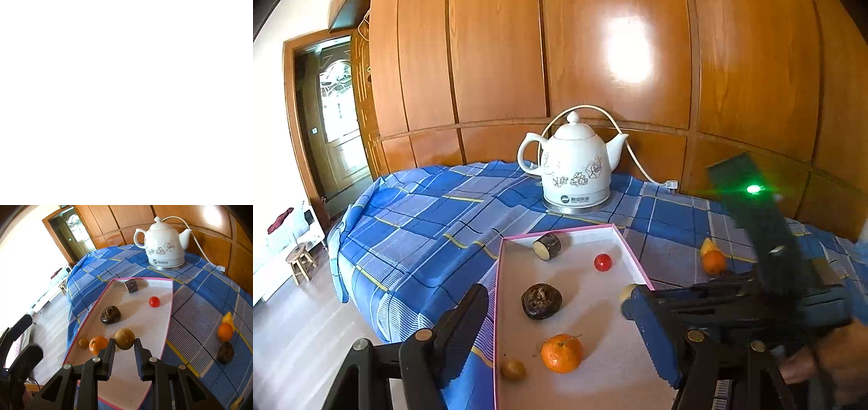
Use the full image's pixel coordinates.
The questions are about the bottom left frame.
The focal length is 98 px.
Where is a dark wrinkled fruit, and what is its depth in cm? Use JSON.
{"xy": [111, 315], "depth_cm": 21.7}
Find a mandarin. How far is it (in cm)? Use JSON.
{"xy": [98, 344], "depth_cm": 17.1}
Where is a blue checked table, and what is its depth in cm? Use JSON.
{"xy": [197, 302], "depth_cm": 18.5}
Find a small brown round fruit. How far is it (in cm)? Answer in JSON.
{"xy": [125, 339], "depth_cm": 11.1}
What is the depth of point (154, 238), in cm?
22.3
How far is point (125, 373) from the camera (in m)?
0.15
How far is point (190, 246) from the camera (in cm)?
27.5
